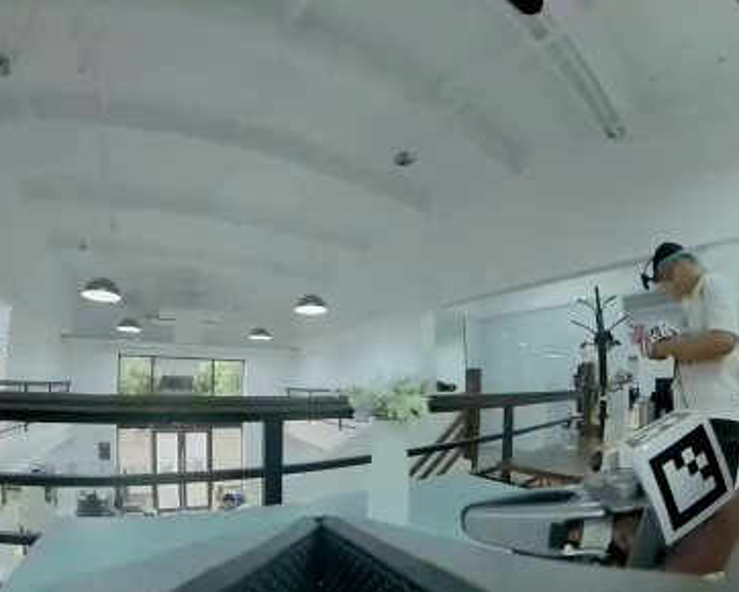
The camera's distance to the surface at [219, 341] comes out to 605 centimeters.
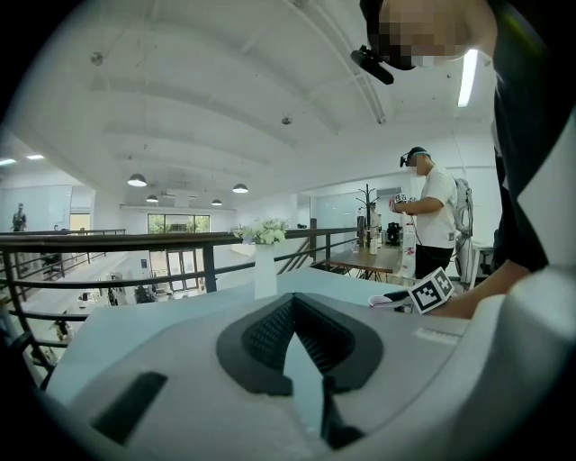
The camera's distance to the surface at [261, 112] comes out to 255 centimeters.
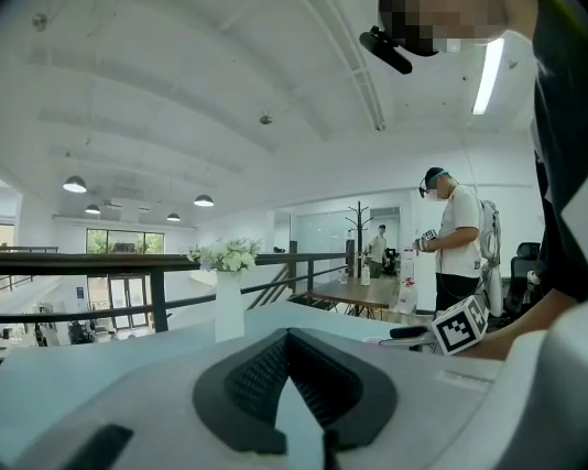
The camera's distance to the surface at [376, 185] comes out to 293 centimeters.
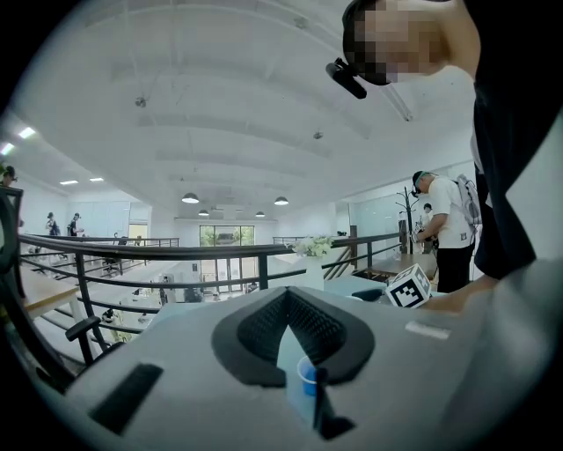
The camera's distance to the surface at [260, 132] comes out to 303 centimeters.
